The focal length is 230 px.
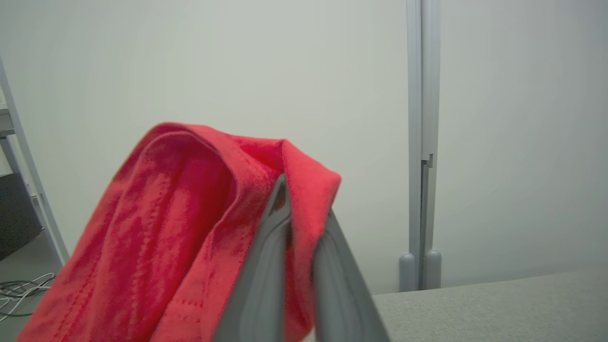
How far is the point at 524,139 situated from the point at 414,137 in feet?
0.859

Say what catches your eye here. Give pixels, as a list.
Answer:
- red garment (189, 227)

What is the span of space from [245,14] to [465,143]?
0.578 metres

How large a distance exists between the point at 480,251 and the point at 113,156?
38.90 inches

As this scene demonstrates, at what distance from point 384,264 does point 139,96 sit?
0.743m

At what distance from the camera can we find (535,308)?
0.293 meters

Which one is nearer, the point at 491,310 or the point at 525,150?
the point at 491,310

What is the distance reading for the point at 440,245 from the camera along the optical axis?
0.609 m

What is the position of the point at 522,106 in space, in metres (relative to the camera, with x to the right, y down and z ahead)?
(0.505, -0.135, 0.514)

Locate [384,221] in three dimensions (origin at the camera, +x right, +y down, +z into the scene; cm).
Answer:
(20.8, 14.4, 59.2)

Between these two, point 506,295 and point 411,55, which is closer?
point 506,295

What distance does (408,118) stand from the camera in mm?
533

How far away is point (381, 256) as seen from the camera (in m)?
0.615

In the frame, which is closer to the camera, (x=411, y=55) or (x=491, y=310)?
(x=491, y=310)

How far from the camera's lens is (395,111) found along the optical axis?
53.1 centimetres

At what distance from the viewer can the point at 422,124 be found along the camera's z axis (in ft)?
1.759

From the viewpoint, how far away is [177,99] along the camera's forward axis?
54.0 centimetres

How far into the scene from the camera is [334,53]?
1.663 ft
